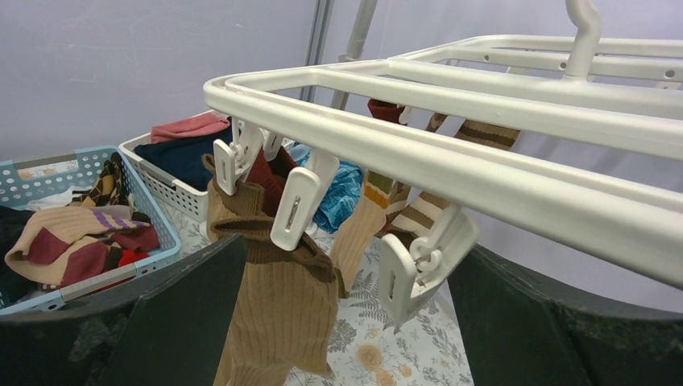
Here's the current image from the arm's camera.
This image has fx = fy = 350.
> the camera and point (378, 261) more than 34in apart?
No
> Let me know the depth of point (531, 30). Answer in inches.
19in
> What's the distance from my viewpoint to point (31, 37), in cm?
58cm
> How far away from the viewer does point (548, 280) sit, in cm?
9cm
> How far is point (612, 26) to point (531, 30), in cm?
10cm
